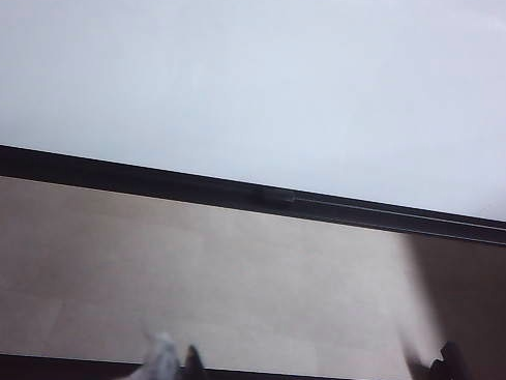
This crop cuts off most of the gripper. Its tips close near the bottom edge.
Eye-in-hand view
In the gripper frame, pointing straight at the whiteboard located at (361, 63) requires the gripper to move down.
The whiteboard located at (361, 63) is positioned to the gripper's right.
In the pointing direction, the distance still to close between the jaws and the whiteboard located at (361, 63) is 13.0 in.
